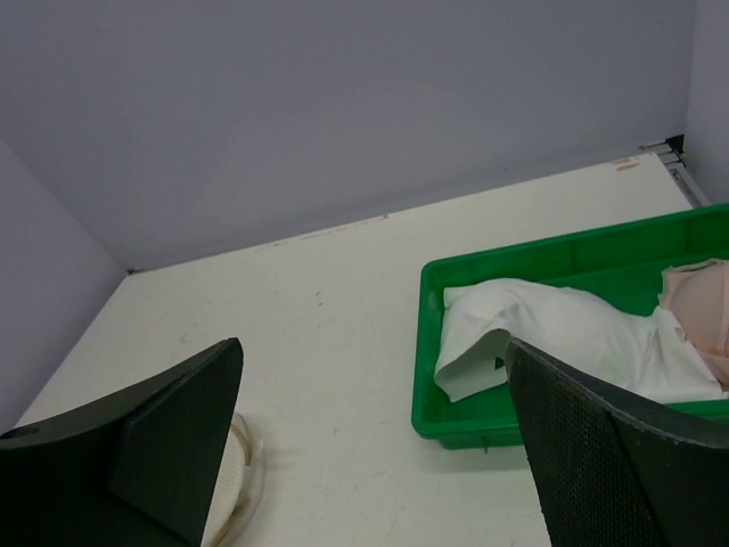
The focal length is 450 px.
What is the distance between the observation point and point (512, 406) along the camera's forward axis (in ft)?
1.53

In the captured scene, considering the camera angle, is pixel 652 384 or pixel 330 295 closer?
pixel 652 384

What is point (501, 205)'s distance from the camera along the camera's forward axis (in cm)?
72.5

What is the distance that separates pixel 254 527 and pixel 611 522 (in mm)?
486

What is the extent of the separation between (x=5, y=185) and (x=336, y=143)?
2.191ft

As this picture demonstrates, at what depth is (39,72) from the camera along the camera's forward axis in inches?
30.31

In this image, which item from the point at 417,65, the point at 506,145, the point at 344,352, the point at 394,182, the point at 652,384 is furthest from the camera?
the point at 394,182

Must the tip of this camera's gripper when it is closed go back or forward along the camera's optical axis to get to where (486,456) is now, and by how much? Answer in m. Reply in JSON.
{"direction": "forward", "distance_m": 0.293}

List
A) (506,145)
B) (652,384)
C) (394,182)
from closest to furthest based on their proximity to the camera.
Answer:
(652,384), (506,145), (394,182)

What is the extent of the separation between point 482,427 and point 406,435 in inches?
4.50

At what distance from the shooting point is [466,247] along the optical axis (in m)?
0.68

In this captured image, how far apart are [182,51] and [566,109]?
62.0 centimetres

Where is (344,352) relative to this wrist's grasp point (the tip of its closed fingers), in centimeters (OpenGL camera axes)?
(-3.8, -8.1, -46.6)

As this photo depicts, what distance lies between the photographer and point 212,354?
0.400ft

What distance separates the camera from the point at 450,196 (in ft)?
2.73

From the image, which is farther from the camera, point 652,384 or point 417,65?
point 417,65

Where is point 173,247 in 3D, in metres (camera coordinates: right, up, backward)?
(-0.458, 0.075, -1.021)

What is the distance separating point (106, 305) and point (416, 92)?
0.79 m

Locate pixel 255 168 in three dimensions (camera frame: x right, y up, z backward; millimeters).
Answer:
(-223, 213, -847)

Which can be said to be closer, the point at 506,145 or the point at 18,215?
the point at 506,145

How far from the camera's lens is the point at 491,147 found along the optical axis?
0.76 metres

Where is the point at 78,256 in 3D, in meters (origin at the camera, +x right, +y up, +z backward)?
(-0.659, 0.053, -0.988)

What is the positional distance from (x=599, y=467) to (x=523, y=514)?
1.198 feet

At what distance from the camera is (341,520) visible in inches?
17.70

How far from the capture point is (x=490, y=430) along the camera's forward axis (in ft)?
1.32

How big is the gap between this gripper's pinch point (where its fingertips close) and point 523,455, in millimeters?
350

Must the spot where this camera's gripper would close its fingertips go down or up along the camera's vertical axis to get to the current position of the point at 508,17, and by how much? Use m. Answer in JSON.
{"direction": "up", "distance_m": 0.388}
